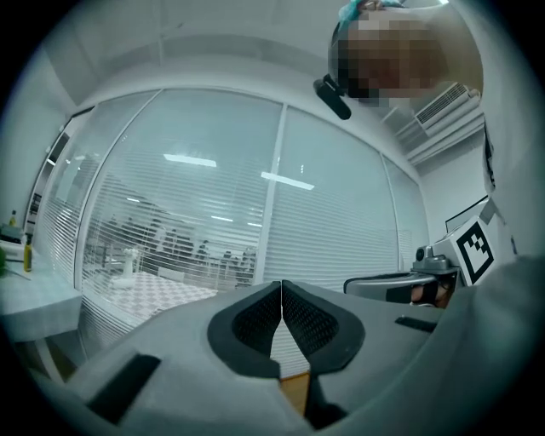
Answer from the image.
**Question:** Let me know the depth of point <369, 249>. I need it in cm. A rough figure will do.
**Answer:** about 72 centimetres

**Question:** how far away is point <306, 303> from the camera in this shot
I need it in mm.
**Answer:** about 73 millimetres

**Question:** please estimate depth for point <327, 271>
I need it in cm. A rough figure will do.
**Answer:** about 61 centimetres

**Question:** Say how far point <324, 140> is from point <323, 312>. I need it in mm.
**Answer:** about 1070 millimetres

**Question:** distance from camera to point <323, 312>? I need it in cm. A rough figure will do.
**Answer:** about 6 centimetres

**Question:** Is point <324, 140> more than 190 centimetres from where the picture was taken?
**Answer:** no

